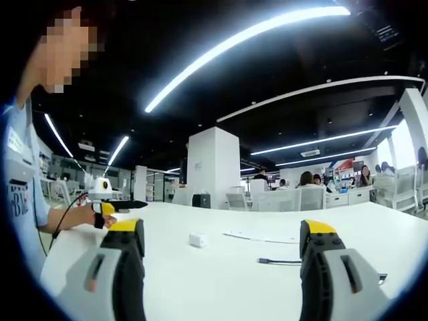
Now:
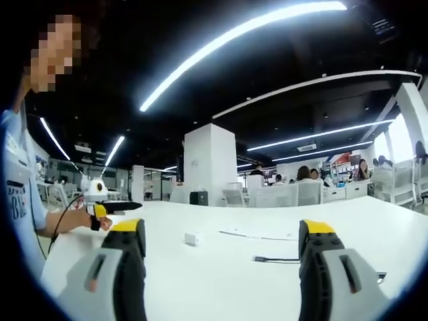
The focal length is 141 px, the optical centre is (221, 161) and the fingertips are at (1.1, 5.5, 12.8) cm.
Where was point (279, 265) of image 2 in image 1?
[282, 267]
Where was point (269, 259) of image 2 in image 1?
[273, 261]
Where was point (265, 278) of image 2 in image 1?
[269, 279]
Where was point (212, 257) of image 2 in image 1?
[216, 258]
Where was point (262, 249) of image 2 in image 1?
[266, 251]
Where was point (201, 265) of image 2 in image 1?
[206, 266]
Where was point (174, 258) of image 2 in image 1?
[178, 259]
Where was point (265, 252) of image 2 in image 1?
[268, 254]
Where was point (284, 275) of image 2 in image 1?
[287, 276]
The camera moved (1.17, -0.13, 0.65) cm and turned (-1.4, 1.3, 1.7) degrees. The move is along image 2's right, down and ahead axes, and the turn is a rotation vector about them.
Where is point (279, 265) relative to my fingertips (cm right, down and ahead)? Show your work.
Match in image 1: (282, 267)
Lens distortion: too large to triangulate
Depth by eye ≈ 20.3 cm
Right of the camera ≈ 11.3 cm
Down from the camera ≈ 20.3 cm
From the fingertips = (right, down, depth) − fingertips = (11.3, 20.3, 20.3) − (1.1, 5.5, 12.8) = (10.2, 14.8, 7.5) cm
Between the fingers? no
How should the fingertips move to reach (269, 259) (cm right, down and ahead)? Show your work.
Match in image 1: (273, 261)
Lens distortion: too large to triangulate
Depth by eye ≈ 23.7 cm
Right of the camera ≈ 10.4 cm
Down from the camera ≈ 21.0 cm
From the fingertips = (right, down, depth) − fingertips = (10.4, 21.0, 23.7) − (1.1, 5.5, 12.8) = (9.3, 15.5, 10.9) cm
Between the fingers? no
